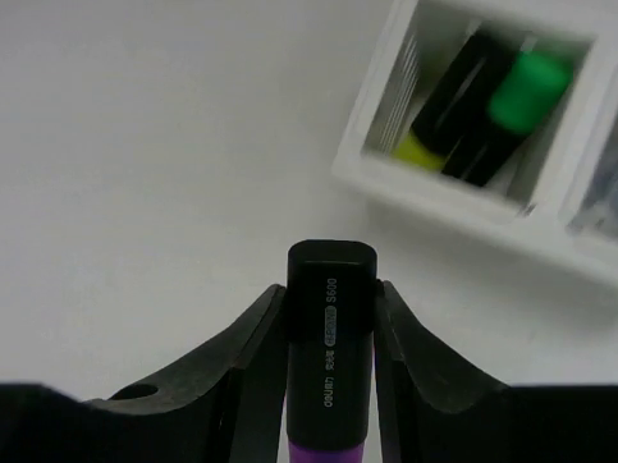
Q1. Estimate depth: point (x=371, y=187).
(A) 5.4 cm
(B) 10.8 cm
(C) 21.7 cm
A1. C

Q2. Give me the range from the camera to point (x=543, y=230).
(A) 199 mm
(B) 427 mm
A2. A

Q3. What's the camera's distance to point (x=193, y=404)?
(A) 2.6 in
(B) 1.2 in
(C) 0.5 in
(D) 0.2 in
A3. A

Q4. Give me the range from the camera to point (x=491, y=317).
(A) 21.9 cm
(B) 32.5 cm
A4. B

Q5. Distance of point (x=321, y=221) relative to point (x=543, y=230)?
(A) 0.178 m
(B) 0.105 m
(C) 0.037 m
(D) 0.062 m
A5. A

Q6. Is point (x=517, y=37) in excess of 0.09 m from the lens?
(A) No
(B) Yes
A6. B

